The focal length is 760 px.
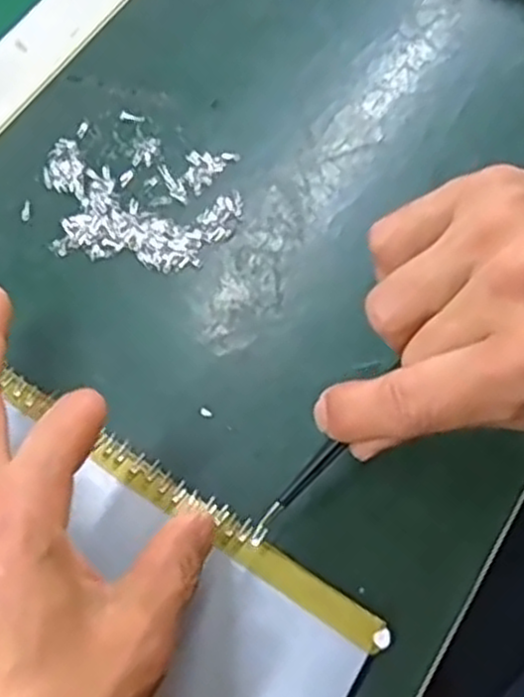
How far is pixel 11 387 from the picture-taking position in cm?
31.9

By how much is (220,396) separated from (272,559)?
72 mm

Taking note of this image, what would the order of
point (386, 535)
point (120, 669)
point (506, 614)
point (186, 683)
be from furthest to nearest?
point (506, 614) > point (386, 535) > point (186, 683) > point (120, 669)

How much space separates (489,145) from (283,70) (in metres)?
0.11

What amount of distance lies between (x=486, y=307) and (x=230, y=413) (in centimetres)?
13.0

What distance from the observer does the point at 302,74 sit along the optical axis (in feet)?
1.30

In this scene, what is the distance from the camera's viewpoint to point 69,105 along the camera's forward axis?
1.262ft

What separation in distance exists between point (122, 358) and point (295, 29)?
209 mm

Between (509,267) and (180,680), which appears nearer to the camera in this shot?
(509,267)

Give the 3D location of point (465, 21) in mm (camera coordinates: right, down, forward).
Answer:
(109, -177, 416)

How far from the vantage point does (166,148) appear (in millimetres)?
377

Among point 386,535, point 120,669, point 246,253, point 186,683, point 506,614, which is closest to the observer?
point 120,669

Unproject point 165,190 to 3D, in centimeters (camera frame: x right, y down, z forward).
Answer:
(-4.8, -7.8, 36.7)

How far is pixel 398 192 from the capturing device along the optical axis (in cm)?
37.6

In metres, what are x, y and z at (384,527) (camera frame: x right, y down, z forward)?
(0.049, 0.073, 0.318)

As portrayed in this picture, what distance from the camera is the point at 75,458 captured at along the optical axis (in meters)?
0.23

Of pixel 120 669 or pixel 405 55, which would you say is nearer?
pixel 120 669

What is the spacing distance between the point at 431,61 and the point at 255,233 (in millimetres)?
140

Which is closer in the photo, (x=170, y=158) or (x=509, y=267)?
(x=509, y=267)

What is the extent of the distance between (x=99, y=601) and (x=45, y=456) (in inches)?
1.79

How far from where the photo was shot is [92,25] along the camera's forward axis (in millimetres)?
406

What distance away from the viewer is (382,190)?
1.231 ft

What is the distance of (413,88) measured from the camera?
398 mm
